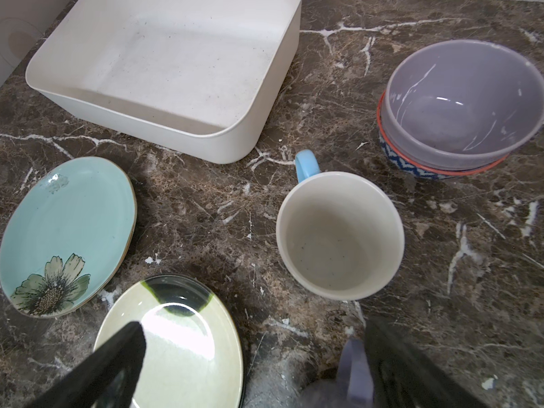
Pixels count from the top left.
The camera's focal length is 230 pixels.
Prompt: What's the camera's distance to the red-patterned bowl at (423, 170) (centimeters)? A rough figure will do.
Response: That's 22 centimeters.

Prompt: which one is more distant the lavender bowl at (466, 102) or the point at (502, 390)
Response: The lavender bowl at (466, 102) sits farther back.

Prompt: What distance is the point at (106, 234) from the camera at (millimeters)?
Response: About 287 millimeters.

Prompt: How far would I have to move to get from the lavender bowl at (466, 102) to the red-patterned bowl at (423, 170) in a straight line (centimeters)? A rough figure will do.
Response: Best guess: 9 centimeters.

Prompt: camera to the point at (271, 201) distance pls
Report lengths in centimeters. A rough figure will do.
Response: I'd estimate 28 centimeters.

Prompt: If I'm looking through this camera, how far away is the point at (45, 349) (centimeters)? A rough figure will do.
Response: 26 centimeters.

